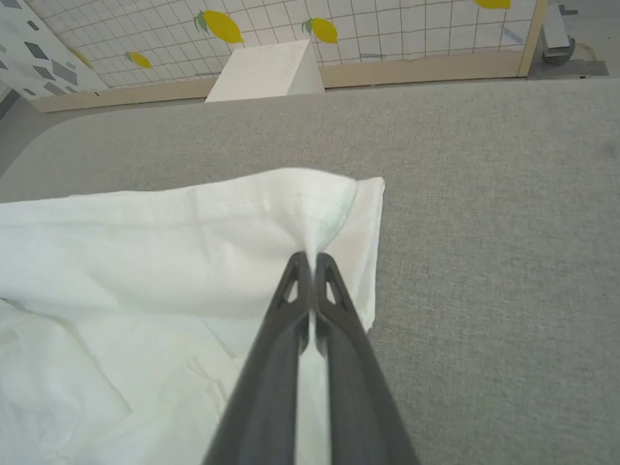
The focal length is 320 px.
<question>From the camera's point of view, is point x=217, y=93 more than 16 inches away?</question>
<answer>Yes</answer>
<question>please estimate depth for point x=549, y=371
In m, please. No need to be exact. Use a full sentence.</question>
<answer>The camera is separated from point x=549, y=371 by 0.14 meters.</answer>
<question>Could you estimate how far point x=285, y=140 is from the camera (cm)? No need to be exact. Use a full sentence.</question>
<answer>From the viewpoint of this photo, point x=285, y=140 is 27 centimeters away.</answer>
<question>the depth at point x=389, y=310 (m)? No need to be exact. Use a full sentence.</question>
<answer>The z-distance from the camera to point x=389, y=310 is 0.17 meters.</answer>
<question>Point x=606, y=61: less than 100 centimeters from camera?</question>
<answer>Yes</answer>
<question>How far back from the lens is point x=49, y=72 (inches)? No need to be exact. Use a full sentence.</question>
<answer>Point x=49, y=72 sits 43 inches from the camera.</answer>
